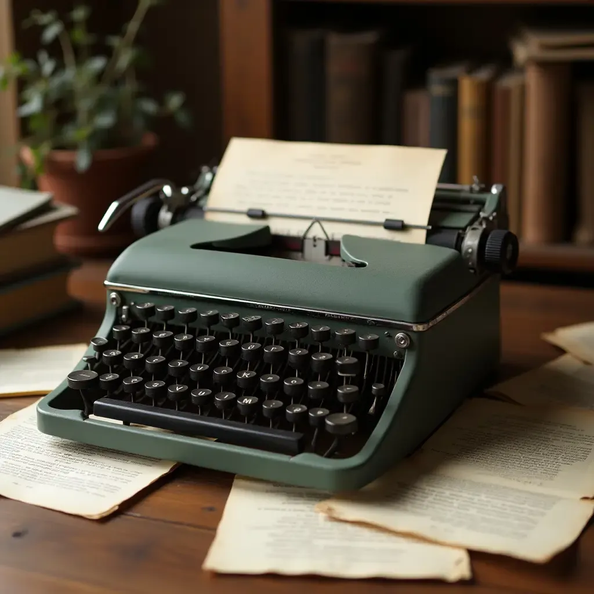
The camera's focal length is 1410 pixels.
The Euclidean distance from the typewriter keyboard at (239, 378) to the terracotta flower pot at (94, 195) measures 0.577 metres.
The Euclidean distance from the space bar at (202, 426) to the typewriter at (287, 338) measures 0.100 metres.
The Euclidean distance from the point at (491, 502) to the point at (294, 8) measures 0.766 metres.
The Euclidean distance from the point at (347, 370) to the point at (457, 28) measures 0.769 metres.
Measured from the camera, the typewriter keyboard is 1.017 metres away.
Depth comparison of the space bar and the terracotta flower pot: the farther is the terracotta flower pot.
